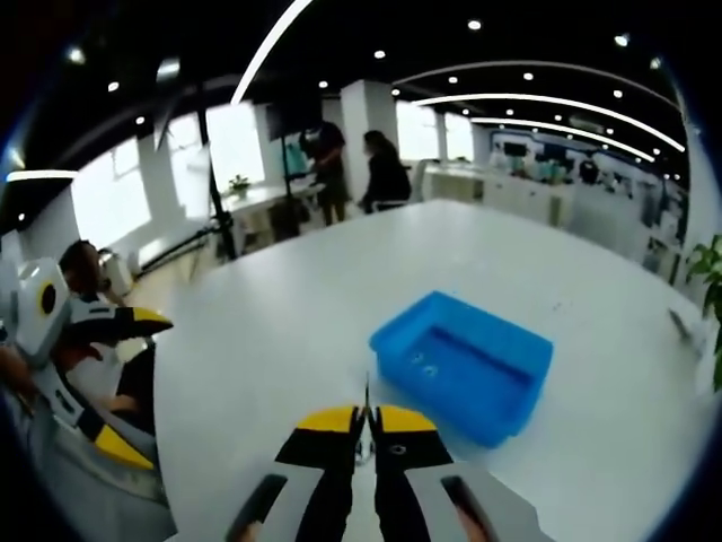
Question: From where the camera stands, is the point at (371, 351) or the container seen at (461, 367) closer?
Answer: The container seen at (461, 367).

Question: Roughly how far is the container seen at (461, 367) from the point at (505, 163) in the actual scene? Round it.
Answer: Approximately 549 cm.

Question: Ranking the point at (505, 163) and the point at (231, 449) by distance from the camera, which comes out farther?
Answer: The point at (505, 163).

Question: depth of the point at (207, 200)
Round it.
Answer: Approximately 53 cm.

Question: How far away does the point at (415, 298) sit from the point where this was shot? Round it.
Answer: Approximately 39 cm.

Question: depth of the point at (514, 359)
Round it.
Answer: Approximately 23 cm.

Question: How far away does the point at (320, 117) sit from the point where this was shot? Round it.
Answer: Approximately 135 cm.

